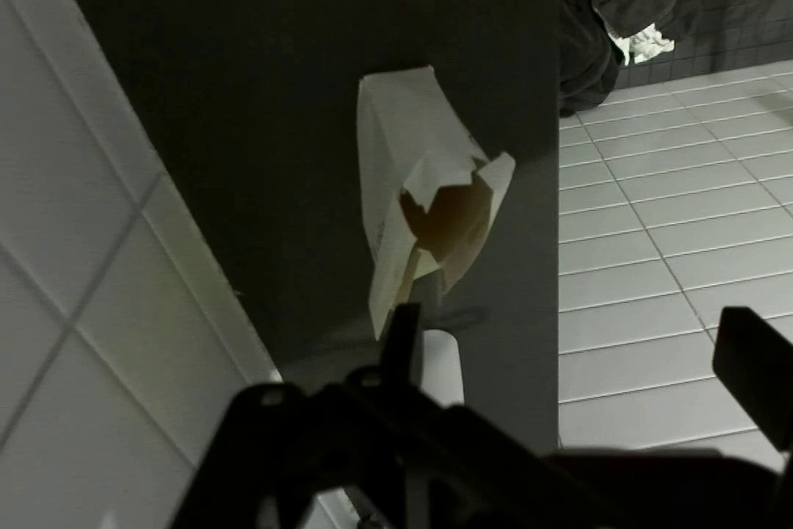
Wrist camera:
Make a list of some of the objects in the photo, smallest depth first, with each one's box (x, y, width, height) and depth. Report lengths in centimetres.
- torn paper bag: [357, 67, 158, 271]; 17.8 cm
- black cloth: [559, 0, 143, 117]; 114.5 cm
- crumpled white paper: [608, 24, 67, 40]; 116.6 cm

